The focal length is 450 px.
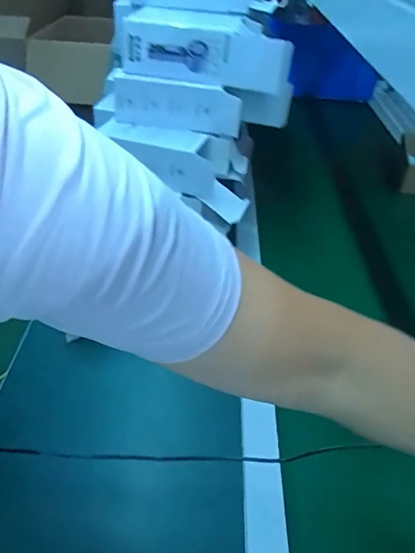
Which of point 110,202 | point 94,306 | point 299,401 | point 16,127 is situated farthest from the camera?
point 299,401

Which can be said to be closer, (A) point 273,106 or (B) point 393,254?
(A) point 273,106

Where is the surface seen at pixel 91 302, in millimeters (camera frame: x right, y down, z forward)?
(-55, 12, 212)

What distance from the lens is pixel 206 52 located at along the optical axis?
1.936 ft

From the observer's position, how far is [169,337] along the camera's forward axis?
241 mm

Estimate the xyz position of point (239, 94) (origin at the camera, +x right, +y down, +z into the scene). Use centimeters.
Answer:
(4.5, -25.9, 62.5)

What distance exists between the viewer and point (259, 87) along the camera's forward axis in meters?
0.608

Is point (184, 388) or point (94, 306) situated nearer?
point (94, 306)

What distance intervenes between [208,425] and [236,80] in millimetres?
457

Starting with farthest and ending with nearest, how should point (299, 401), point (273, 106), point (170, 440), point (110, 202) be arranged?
point (273, 106) → point (170, 440) → point (299, 401) → point (110, 202)

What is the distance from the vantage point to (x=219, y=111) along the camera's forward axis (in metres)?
0.628

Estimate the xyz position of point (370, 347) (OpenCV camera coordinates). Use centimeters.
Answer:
(11.0, 4.7, 31.3)

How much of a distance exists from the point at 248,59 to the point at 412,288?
52.8 cm

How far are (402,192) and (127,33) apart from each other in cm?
71.1

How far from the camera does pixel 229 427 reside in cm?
56.1

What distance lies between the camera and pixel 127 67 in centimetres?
62.8

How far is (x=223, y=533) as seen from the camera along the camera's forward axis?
21.81 inches

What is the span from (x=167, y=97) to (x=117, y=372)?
390 mm

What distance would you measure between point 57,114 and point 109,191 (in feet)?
0.129

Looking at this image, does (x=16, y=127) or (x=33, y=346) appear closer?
(x=16, y=127)

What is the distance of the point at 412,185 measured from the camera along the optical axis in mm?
1015

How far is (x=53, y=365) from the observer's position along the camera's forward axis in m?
0.594

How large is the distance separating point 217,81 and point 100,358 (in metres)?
0.408
